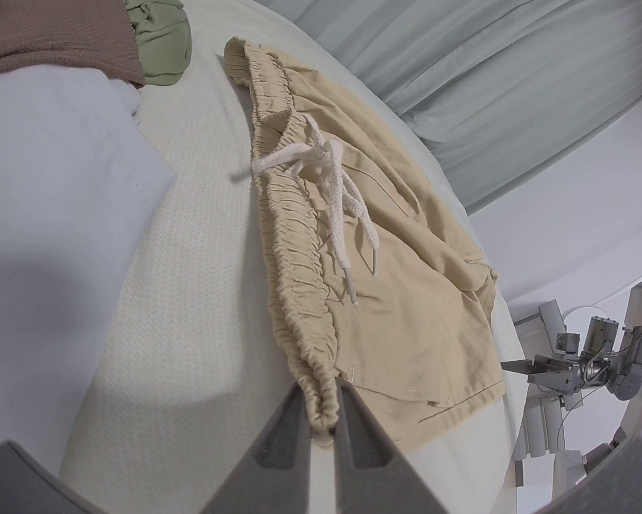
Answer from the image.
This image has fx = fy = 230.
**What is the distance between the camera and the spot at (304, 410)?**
Around 6.7 cm.

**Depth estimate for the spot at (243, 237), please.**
About 11.0 cm from the camera.

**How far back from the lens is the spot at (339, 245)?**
Around 12.0 cm.

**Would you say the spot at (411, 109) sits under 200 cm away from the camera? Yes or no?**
yes

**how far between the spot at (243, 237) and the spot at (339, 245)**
Approximately 4.9 cm.

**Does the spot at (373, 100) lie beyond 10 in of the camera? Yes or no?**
yes

